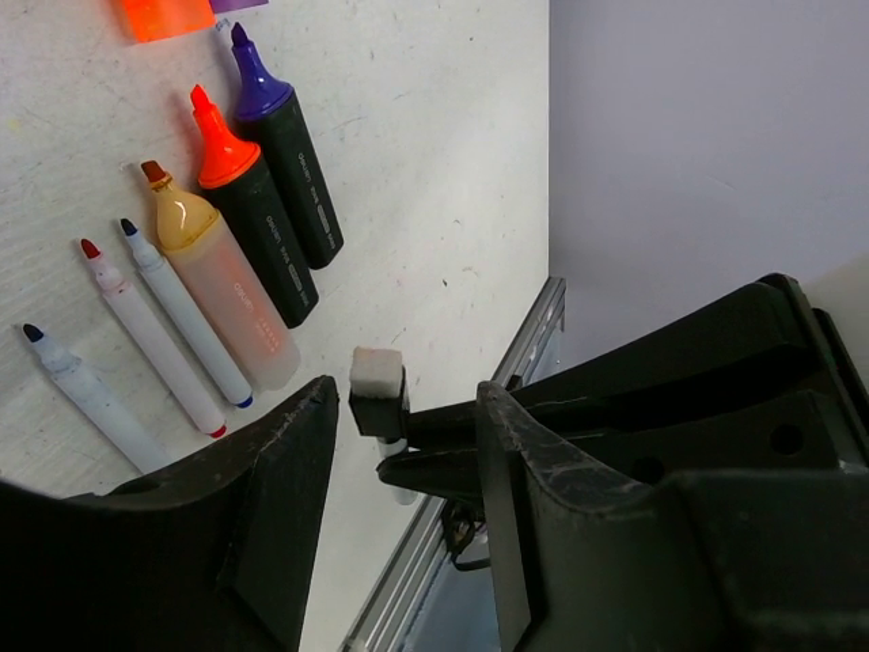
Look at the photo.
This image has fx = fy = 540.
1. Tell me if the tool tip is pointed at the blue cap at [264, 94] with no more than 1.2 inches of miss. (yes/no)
no
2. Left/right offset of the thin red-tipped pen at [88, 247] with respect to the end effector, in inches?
left: 3.5 inches
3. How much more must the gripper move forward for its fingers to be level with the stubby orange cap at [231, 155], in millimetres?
77 millimetres
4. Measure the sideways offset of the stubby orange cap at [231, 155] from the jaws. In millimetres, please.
left: 60 millimetres
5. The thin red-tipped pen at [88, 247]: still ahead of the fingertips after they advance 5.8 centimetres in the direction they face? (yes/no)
no
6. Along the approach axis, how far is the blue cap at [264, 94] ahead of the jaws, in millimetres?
101 millimetres
